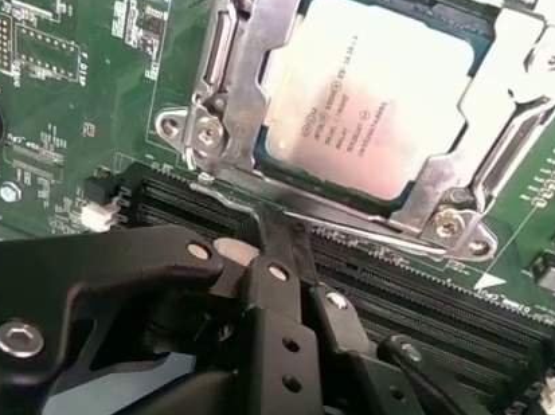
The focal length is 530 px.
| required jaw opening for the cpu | 4.5 cm |
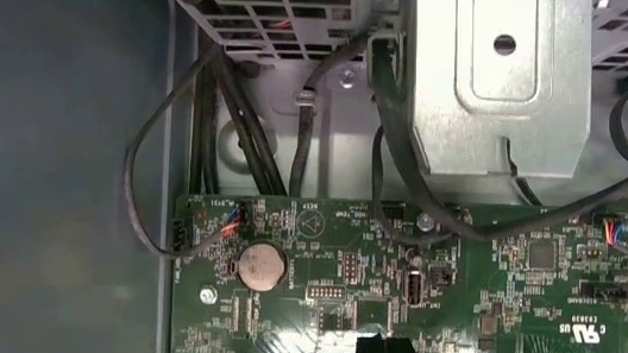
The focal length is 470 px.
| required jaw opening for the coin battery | 2.0 cm |
